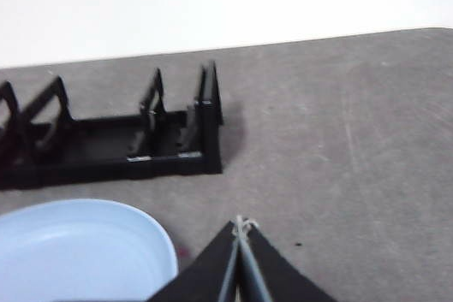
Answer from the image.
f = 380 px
fingertips to the blue plate located at (57,260) along approach axis: 0.135 metres
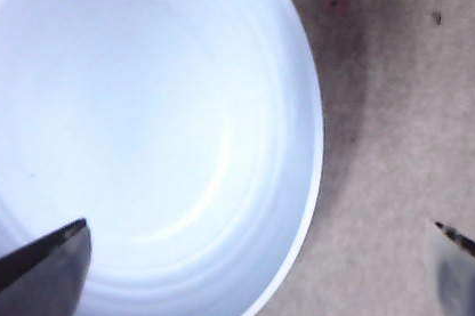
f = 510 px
fingertips to the blue plate located at (111,102) along approach axis: 0.101 metres
